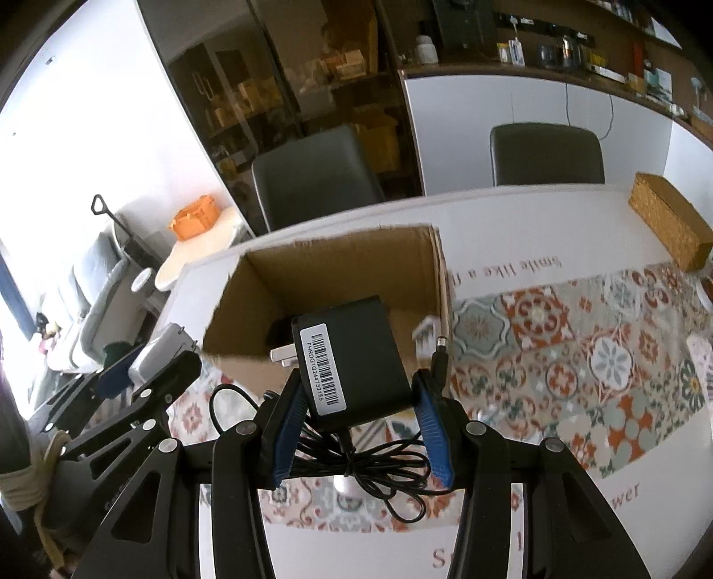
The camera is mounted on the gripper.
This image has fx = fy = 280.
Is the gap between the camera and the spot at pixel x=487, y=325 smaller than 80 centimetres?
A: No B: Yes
B
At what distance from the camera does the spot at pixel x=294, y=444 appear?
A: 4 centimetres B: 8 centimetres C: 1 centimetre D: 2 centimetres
B
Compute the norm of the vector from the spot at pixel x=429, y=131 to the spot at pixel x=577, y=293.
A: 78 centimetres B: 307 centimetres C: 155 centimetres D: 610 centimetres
A
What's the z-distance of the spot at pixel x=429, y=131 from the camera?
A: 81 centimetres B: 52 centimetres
A
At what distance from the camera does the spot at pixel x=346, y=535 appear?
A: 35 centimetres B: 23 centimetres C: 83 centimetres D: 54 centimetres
B
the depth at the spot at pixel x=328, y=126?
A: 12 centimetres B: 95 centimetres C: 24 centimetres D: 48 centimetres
B
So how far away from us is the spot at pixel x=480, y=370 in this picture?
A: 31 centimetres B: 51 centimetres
A
